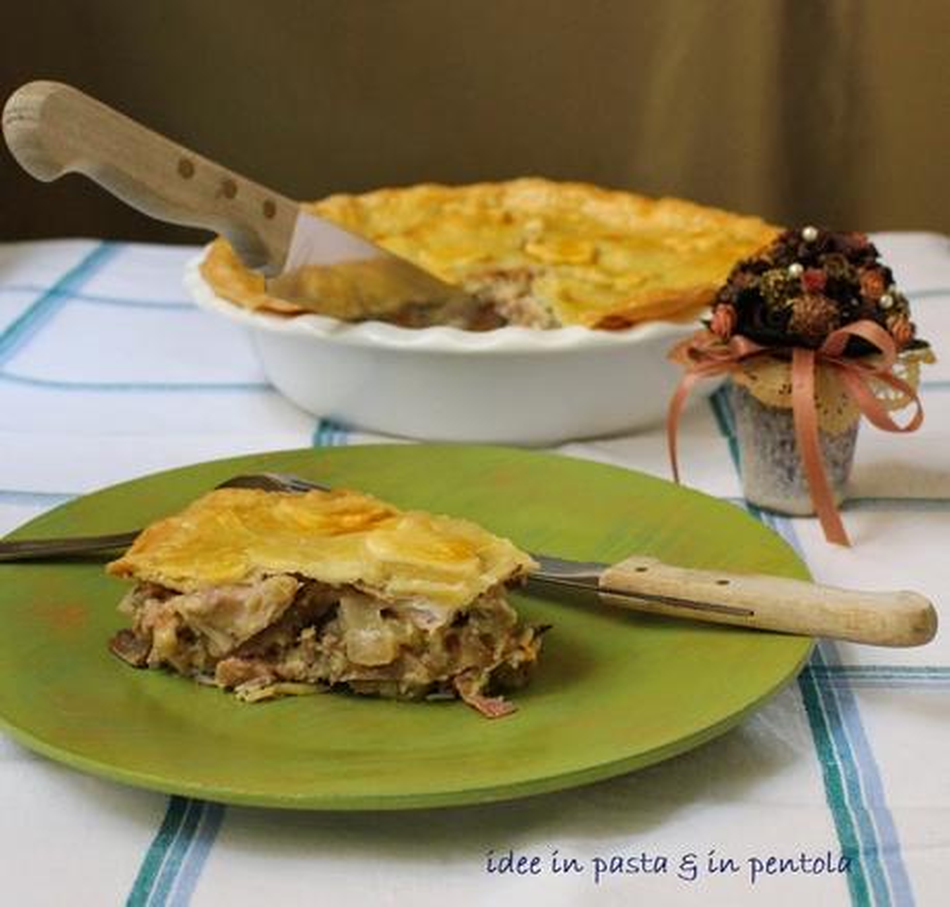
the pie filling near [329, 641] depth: 32.3 inches
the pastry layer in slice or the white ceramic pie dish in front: the pastry layer in slice
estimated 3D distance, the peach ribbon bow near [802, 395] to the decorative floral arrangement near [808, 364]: 0.5 inches
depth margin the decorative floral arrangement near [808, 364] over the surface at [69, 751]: 8.0 inches
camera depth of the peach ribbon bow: 38.2 inches
